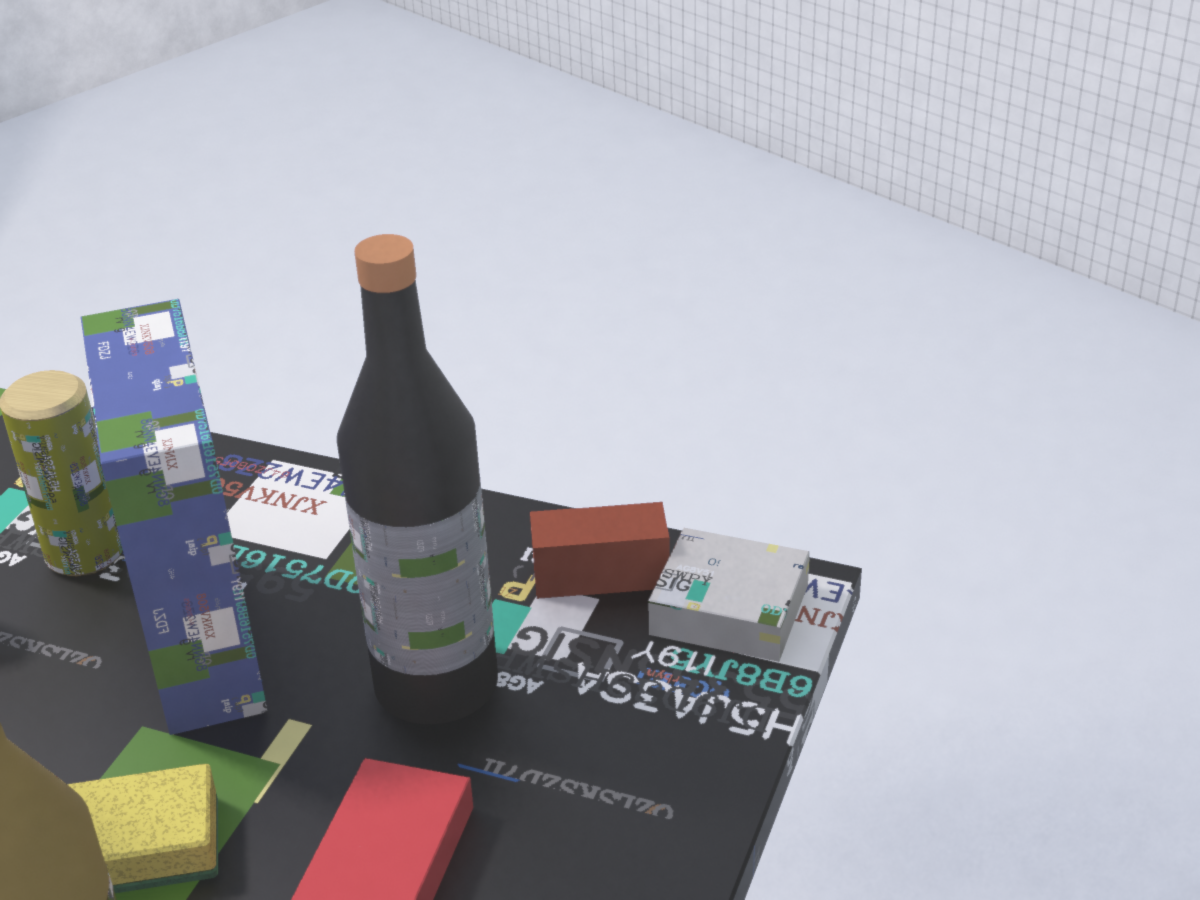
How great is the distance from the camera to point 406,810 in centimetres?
94.0

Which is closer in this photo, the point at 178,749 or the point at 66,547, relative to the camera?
the point at 178,749

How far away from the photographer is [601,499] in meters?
2.683

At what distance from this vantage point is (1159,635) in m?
2.398

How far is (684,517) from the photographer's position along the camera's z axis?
2.641 metres

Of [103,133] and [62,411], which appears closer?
[62,411]

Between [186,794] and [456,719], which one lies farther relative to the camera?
[456,719]

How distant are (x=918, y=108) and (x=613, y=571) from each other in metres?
2.358

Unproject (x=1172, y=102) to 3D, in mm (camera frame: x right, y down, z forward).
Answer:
(952, -578, 2881)

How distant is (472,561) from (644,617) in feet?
0.536

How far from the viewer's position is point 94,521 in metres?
1.124

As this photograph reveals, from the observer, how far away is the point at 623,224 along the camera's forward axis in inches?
133.16

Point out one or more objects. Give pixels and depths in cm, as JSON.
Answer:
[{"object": "block", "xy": [599, 549], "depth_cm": 109.4}, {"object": "can", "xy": [62, 471], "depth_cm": 109.3}]

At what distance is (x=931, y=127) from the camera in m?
3.269

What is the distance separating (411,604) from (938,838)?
1320 millimetres

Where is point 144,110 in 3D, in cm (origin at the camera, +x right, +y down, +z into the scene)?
(-101.8, -75.9, 387.2)

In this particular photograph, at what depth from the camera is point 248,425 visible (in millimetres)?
2874

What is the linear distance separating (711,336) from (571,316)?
260mm
